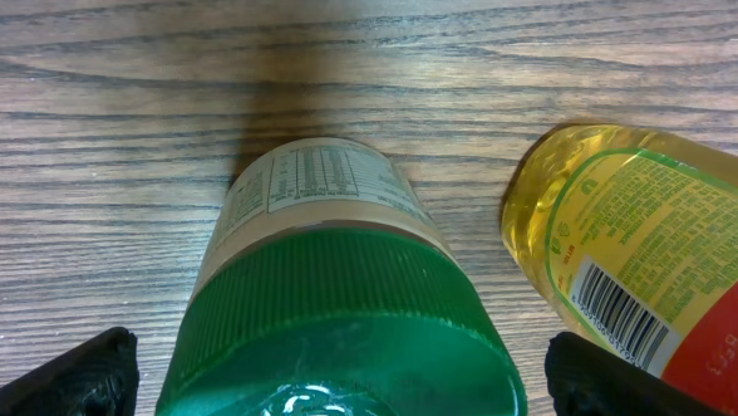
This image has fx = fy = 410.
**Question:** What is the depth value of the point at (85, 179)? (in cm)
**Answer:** 12.4 cm.

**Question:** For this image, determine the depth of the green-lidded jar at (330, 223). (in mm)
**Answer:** 83 mm.

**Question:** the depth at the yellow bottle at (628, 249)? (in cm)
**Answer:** 10.2 cm.

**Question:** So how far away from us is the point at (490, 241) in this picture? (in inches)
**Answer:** 6.3 in.

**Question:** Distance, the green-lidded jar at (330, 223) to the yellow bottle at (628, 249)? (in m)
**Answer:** 0.074 m.

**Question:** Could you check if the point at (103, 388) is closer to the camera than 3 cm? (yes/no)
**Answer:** No.

